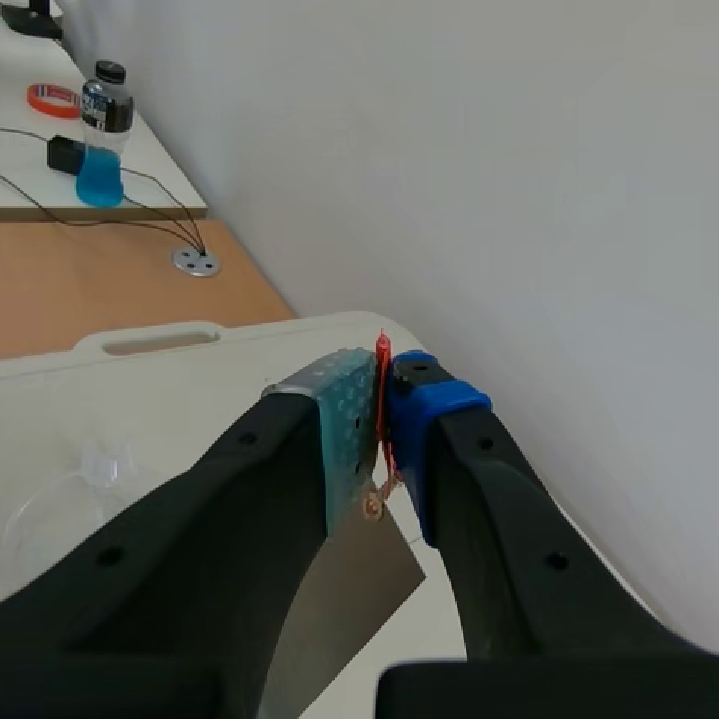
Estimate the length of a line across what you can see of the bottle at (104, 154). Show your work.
Real size ≈ 22.6 cm
Edges: (101, 205), (111, 61)
Size in the image = √((111 - 101)² + (205 - 61)²) = 144 px
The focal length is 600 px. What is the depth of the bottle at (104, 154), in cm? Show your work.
Distance from the camera = focal length · real size / size in the image = 600 · 22.6 / 144 = 94.2 cm
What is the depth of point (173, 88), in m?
1.118
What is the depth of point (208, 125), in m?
1.060
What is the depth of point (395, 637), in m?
0.431
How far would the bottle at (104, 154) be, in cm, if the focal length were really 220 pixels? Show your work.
Distance from the camera = focal length · real size / size in the image = 220 · 22.6 / 144 = 34.5 cm
